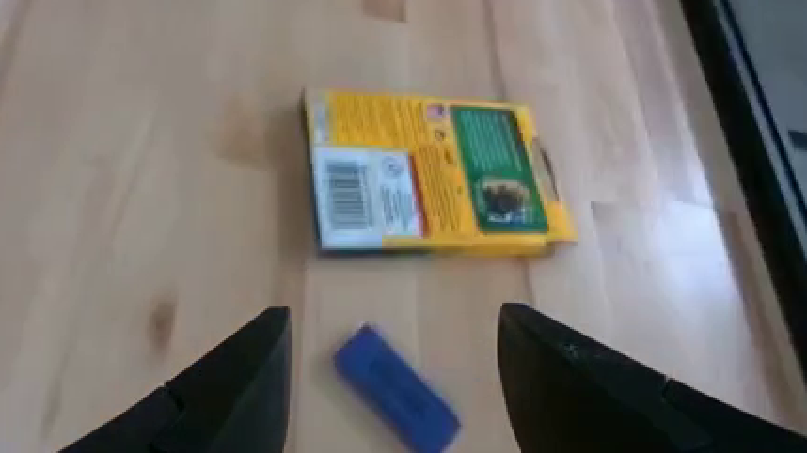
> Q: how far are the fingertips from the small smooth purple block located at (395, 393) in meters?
Looks like 0.111 metres.
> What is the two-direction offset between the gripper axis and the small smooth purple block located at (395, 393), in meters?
Move the gripper 0.006 metres to the right and 0.072 metres down.
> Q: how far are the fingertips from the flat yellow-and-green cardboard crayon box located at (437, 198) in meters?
Looks like 0.147 metres.
